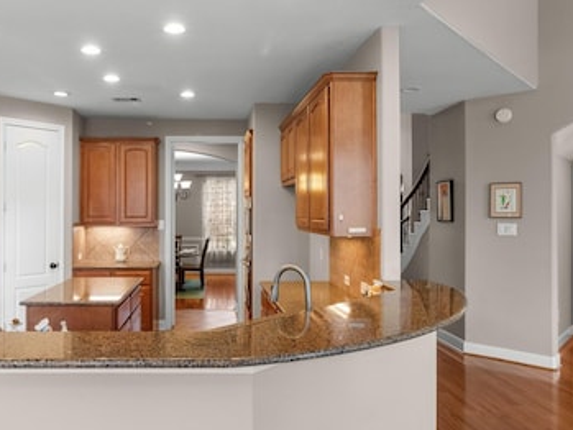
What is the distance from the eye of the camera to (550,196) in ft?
17.0

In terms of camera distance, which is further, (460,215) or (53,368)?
(460,215)

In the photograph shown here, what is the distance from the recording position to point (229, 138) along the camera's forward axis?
637 cm

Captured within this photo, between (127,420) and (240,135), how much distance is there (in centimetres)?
516

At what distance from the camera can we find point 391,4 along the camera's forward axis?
2927 mm

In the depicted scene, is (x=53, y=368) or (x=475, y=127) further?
(x=475, y=127)

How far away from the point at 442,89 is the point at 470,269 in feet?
6.16

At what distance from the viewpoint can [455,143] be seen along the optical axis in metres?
5.76

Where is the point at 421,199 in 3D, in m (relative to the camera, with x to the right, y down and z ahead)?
(1.77, -0.21, 7.12)

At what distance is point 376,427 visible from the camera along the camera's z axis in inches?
85.7

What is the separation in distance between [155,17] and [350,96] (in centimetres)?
133

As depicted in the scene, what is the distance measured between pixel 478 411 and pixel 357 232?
71.9 inches

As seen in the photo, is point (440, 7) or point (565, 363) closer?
point (440, 7)

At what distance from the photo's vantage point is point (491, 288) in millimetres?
5438

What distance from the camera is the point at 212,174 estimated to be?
42.0 ft

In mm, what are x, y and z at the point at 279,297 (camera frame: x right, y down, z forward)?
(-74, 677, 4102)

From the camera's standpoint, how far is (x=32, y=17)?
285 cm

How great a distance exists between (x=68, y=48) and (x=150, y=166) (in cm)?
265

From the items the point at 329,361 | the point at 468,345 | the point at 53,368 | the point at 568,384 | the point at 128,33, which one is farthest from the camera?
the point at 468,345

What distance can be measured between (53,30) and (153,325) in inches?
151

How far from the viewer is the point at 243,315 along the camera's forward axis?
6029 millimetres

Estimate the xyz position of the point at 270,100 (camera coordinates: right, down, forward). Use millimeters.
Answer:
(-201, -1217, 5351)

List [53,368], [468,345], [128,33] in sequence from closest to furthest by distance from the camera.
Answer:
1. [53,368]
2. [128,33]
3. [468,345]
